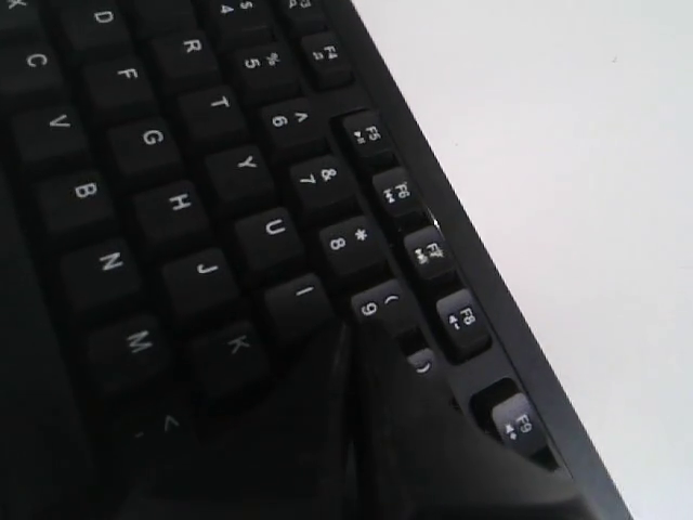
Seen from the camera, point <342, 83> lies at a depth of 16.0 cm.
Looking through the camera, point <583, 346> is about 17.9 cm away.
Ranking point <669, 280> and point <626, 50> by depth, the farther comes out as point <626, 50>.
Measured from the camera, point <236, 286> is 12.7 cm away.
The vector from point <236, 286> to point <55, 173> has a length of 5.0 cm.
In the real scene, point <342, 83> and point <626, 50> are separated by 15.4 cm, point to point.
The range from the camera to point <55, 173> is 12.7 cm.
The estimated depth of point <316, 178> from the camera is 14.2 cm.
